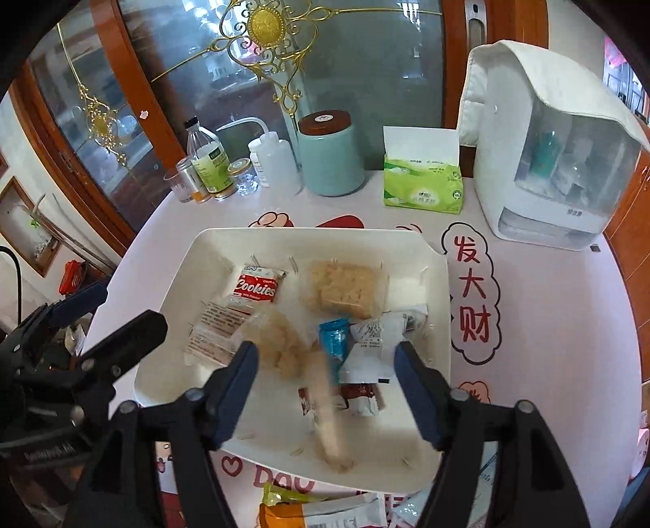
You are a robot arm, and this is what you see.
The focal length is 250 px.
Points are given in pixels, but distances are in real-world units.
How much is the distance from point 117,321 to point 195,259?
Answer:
The distance is about 0.286 meters.
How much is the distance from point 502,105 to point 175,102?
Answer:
The distance is about 0.630 meters.
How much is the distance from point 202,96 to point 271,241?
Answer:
The distance is about 0.405 meters.
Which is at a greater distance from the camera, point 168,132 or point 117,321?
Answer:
Point 168,132 is further away.
